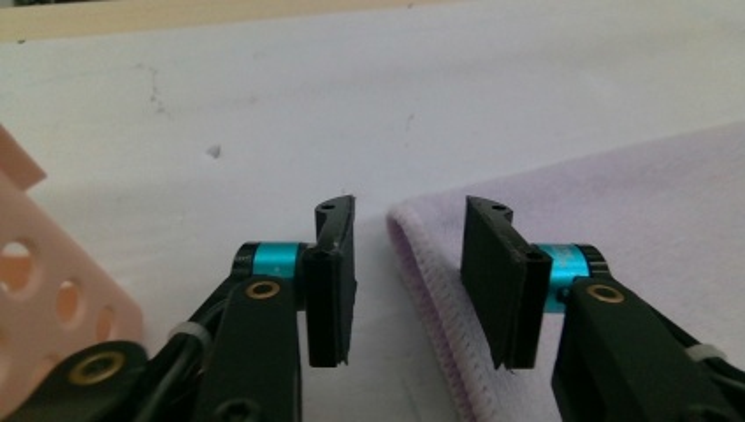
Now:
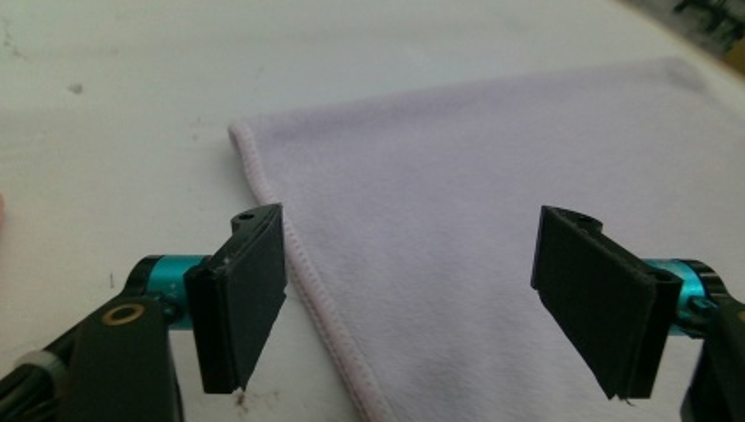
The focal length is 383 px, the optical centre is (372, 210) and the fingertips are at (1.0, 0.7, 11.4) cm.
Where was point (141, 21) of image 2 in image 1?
[279, 60]
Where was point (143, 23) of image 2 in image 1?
[281, 62]
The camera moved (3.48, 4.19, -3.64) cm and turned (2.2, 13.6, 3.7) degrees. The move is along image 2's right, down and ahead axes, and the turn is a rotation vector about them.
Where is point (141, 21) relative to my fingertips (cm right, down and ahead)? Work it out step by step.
Same point in image 1: (279, 60)
Lens distortion: small
Without the rotation = (279, 60) rotated by (-2.2, -13.6, -3.7) degrees = (167, 73)
Shift in y = 73 - 21 = 52 px
Pixels from centre = 73 - 210 = -137 px
Depth = (focal length · move down - pixels from centre · move ahead) / shift = (383 · 4.19 - (-137) · (-3.64)) / 52 = (1604.77 - 498.68) / 52 = 1106.09 / 52 = 21.3 cm
Right of the camera ≈ -13.1 cm
Down from the camera ≈ -10.7 cm
From the fingertips = (right, down, depth) - fingertips = (-13.1, -10.7, 21.3) - (1.0, 0.7, 11.4) = (-14.1, -11.4, 9.9) cm
Is that point where the fingertips would close? no
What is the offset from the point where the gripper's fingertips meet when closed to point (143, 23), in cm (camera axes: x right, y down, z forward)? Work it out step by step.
Same point in image 1: (281, 62)
Lens distortion: small
Without the rotation = (281, 62) rotated by (-2.2, -13.6, -3.7) degrees = (169, 75)
Shift in y = 75 - 23 = 52 px
Pixels from centre = 75 - 210 = -135 px
Depth = (focal length · move down - pixels from centre · move ahead) / shift = (383 · 4.19 - (-135) · (-3.64)) / 52 = (1604.77 - 491.4) / 52 = 1113.37 / 52 = 21.4 cm
Right of the camera ≈ -13.0 cm
Down from the camera ≈ -10.5 cm
From the fingertips = (right, down, depth) - fingertips = (-13.0, -10.5, 21.4) - (1.0, 0.7, 11.4) = (-14.0, -11.2, 10.0) cm
Is that point where the fingertips would close? no
